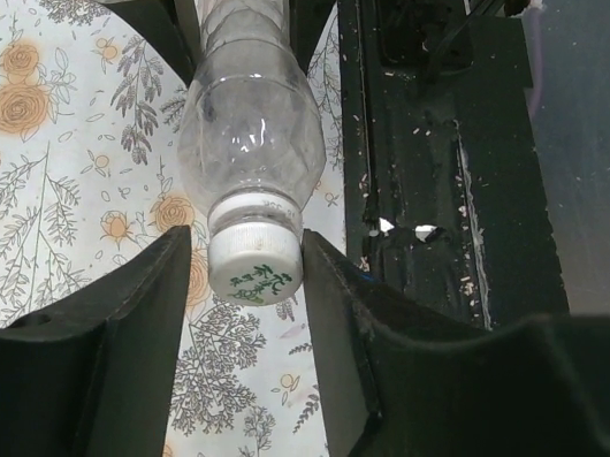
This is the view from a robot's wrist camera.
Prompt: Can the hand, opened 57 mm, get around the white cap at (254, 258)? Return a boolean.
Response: true

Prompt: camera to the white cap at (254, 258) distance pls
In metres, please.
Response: around 0.130 m

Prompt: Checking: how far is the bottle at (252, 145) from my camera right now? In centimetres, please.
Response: around 15.6 cm

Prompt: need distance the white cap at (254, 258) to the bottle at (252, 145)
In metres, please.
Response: around 0.043 m

